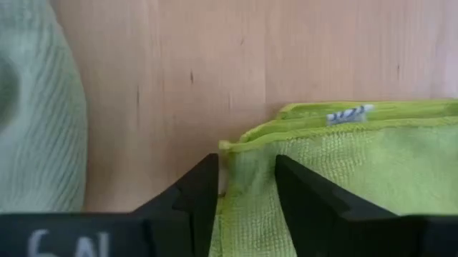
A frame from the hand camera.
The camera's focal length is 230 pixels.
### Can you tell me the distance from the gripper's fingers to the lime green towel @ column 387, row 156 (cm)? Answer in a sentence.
The fingertips are 6.9 centimeters from the lime green towel @ column 387, row 156.

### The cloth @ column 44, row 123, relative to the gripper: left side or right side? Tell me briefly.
Left for the cloth @ column 44, row 123.

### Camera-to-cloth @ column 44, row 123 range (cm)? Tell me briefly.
8.1 centimeters, roughly.

